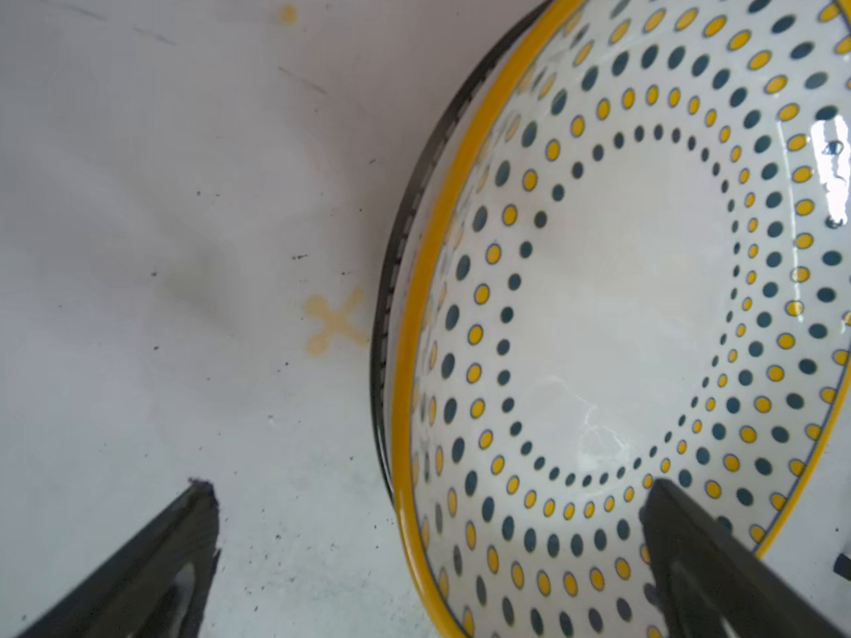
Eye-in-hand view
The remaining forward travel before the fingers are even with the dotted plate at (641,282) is nine centimetres.
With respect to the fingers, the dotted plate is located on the right.
